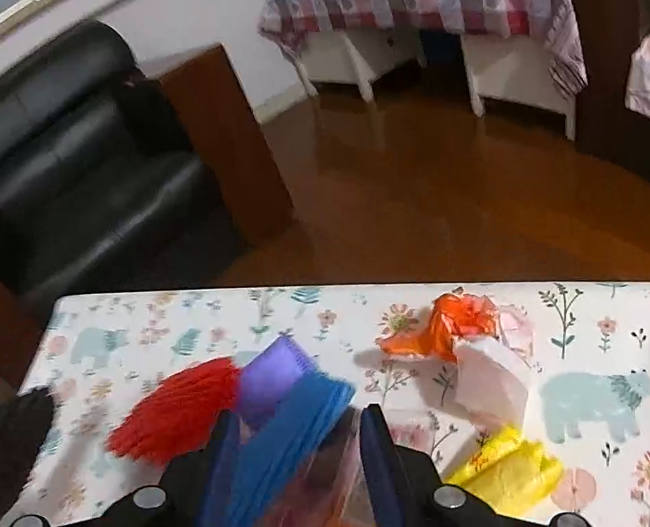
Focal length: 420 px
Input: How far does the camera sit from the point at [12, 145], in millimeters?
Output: 1005 mm
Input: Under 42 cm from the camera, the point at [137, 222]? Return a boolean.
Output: false
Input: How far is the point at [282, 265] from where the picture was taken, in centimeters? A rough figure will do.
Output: 109 cm
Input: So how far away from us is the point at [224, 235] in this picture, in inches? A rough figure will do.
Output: 42 in
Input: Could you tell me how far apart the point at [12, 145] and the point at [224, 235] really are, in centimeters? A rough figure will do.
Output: 78 cm
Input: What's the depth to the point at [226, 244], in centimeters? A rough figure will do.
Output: 107 cm
